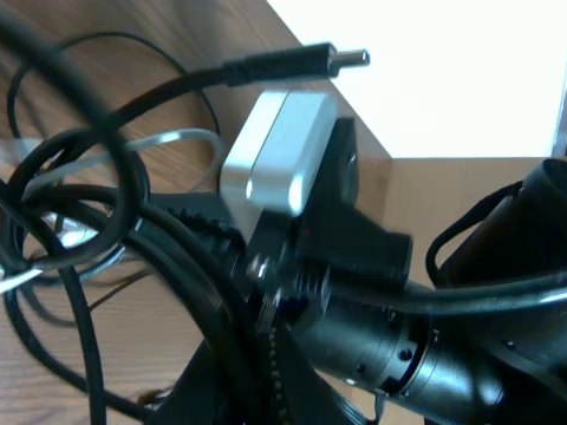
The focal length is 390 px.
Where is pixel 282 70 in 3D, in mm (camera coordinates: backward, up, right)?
(-118, 44, 0)

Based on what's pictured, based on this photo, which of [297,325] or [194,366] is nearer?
[194,366]

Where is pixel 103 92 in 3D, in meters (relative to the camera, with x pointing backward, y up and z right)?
(-0.341, 0.111, -0.167)

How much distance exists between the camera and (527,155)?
91.8cm

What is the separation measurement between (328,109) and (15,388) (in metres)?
0.346

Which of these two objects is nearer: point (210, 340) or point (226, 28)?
point (210, 340)

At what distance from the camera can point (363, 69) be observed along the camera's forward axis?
69.1cm

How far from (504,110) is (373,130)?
0.267 metres

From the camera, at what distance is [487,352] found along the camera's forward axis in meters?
0.162

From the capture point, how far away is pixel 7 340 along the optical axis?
0.289 meters

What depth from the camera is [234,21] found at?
1.599ft

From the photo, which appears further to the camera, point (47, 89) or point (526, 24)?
point (526, 24)

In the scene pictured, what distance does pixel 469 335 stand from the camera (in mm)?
161

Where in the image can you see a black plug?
(333, 58)

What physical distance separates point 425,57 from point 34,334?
65.4 centimetres

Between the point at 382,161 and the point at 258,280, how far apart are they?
3.159ft

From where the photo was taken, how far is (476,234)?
158 millimetres

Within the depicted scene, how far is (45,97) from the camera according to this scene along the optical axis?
0.298m
